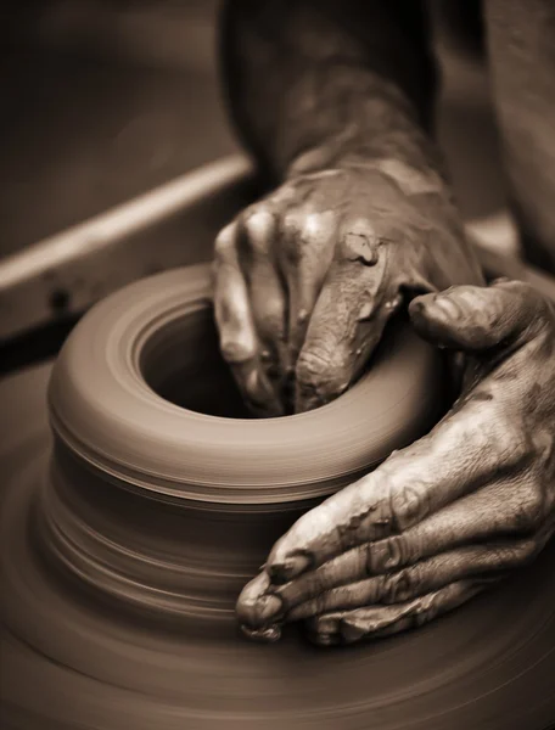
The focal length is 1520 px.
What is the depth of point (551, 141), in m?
0.984
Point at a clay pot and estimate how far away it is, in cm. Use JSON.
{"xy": [198, 448], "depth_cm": 71.9}
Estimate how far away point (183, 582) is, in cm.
73.0
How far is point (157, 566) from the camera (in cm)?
73.3
